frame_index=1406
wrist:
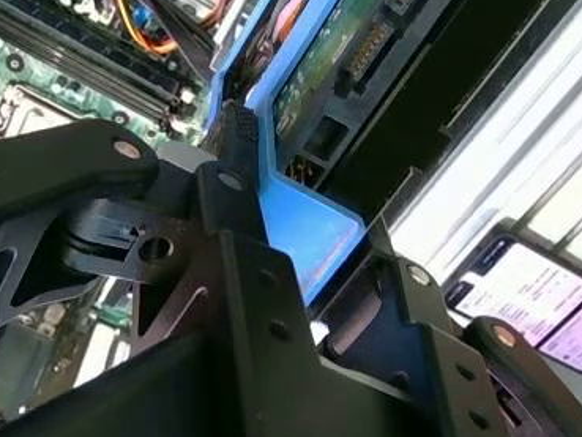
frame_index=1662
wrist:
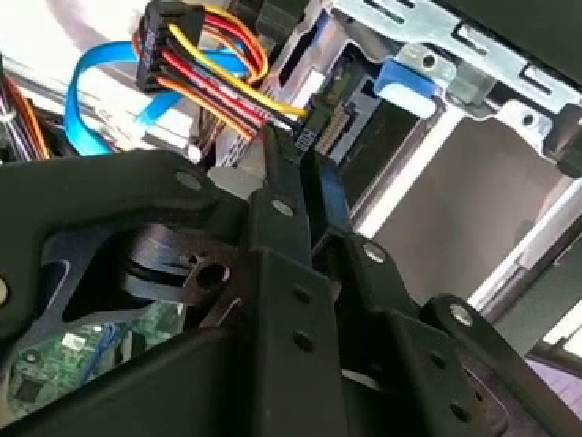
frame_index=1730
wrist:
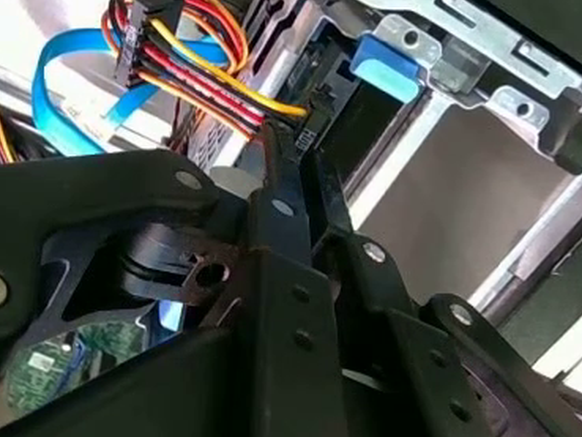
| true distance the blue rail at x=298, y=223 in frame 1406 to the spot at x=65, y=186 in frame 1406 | 2.2 in. |
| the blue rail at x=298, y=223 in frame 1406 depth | 5.3 in. |
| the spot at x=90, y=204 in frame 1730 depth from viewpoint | 3.7 in. |
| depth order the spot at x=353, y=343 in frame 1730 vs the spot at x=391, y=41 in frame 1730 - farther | The spot at x=391, y=41 in frame 1730. |
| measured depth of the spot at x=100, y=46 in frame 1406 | 14.8 in. |
